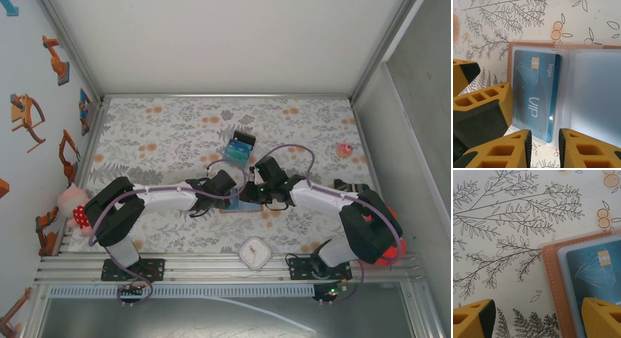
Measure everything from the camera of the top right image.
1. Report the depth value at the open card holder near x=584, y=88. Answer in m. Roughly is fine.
0.12 meters.
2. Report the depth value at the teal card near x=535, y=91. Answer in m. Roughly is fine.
0.14 meters.
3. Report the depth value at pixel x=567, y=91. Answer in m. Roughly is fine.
0.13 meters.
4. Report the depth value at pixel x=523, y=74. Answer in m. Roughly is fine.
0.15 meters.
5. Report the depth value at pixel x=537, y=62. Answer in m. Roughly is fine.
0.13 meters.
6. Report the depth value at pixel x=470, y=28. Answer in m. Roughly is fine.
0.21 meters.
